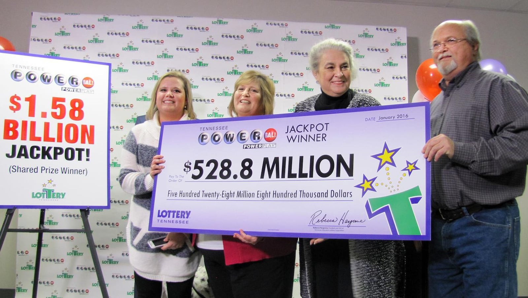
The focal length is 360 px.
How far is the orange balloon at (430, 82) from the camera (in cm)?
310.9
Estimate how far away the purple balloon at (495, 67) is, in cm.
294.7
